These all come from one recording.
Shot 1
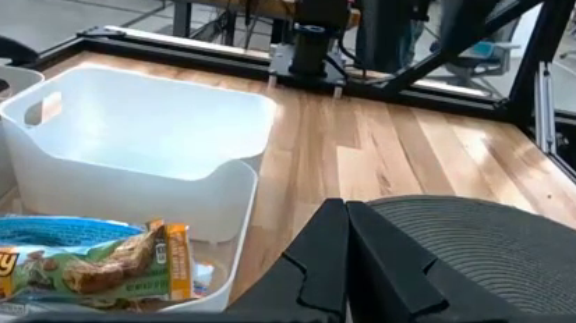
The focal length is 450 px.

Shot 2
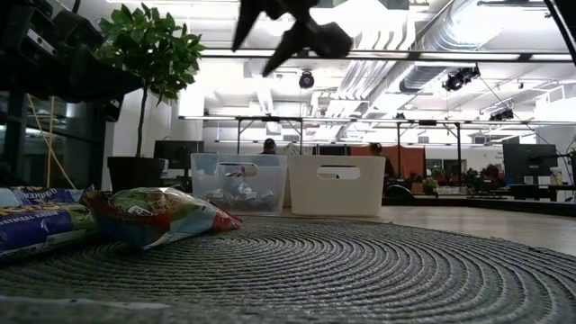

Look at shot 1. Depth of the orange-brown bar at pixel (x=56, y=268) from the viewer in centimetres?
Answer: 23.2 cm
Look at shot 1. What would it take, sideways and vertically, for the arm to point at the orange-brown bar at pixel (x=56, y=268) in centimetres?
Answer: left 14.2 cm / down 8.3 cm
